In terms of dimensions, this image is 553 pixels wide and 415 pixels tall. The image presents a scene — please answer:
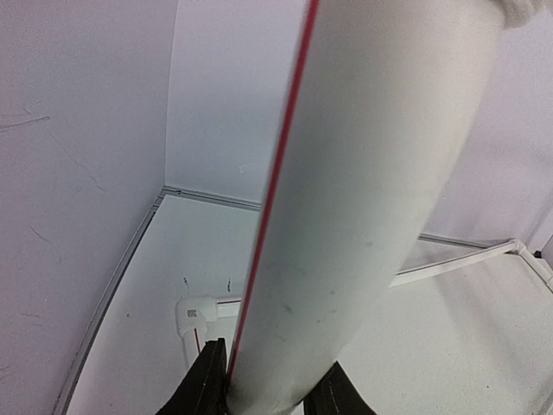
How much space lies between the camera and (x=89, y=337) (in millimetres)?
289

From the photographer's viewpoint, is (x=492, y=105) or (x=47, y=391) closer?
(x=47, y=391)

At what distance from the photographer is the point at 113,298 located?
34.3cm

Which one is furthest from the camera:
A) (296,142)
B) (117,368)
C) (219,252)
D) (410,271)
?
(410,271)

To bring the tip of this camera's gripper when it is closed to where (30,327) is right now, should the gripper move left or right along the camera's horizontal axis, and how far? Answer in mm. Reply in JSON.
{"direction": "left", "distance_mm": 215}

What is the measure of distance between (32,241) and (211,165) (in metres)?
0.400

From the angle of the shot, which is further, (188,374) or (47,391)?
(47,391)

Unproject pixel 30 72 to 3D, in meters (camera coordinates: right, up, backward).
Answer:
(-0.177, 0.096, -0.153)

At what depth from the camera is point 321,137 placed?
0.042 metres

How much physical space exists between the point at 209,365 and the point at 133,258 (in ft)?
1.255

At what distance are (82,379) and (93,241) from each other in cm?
16.7

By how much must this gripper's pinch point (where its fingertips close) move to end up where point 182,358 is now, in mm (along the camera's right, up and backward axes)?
(-102, -132, -210)

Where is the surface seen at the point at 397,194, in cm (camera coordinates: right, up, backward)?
(1.9, 0.1, -4.1)

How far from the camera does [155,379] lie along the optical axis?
273mm

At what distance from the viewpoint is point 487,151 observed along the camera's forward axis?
523mm

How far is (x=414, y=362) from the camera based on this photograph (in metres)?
0.346

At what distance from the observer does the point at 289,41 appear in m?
0.433

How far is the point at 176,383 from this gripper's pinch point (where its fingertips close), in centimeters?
25.9

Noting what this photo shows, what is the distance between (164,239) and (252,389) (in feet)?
1.383

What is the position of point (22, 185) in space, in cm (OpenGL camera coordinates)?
(-19.2, 1.3, -17.3)

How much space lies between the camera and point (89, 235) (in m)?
0.296

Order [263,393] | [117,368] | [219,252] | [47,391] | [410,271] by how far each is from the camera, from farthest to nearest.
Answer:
[410,271] > [219,252] > [117,368] > [47,391] > [263,393]

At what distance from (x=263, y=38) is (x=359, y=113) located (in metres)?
0.469

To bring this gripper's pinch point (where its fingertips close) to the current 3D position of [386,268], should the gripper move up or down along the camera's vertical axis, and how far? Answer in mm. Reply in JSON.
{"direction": "up", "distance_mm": 40}

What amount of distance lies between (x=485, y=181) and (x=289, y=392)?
71.8 cm

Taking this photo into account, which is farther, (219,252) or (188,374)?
(219,252)

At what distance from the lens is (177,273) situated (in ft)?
1.330
